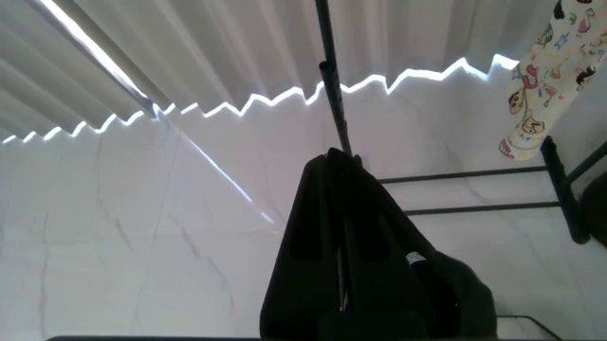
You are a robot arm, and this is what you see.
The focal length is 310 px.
Estimate depth: pixel x=184, y=56.
=> Relative to the camera, pixel x=184, y=56 sits at a depth of 1.34 m.
Distance of pixel x=107, y=30 from the lens?
=> Relative to the camera, pixel x=107, y=30 sits at a depth of 1.21 m.
How much is the distance from pixel x=58, y=222 to pixel x=107, y=30?
=> Between pixel x=58, y=222 and pixel x=107, y=30, the distance is 0.97 m.
Quick one: depth of pixel x=103, y=266?
=> The camera is separated from pixel x=103, y=266 by 1.34 m.
depth check: pixel x=242, y=258 beyond pixel x=58, y=222?
=> No
Say how far pixel x=242, y=258 is from pixel x=103, y=266.
=> The vector from pixel x=242, y=258 to pixel x=103, y=266 has a length of 0.65 m.
Give me the range from the camera to pixel x=99, y=21.
=> Pixel x=99, y=21 lies at roughly 1.18 m from the camera.
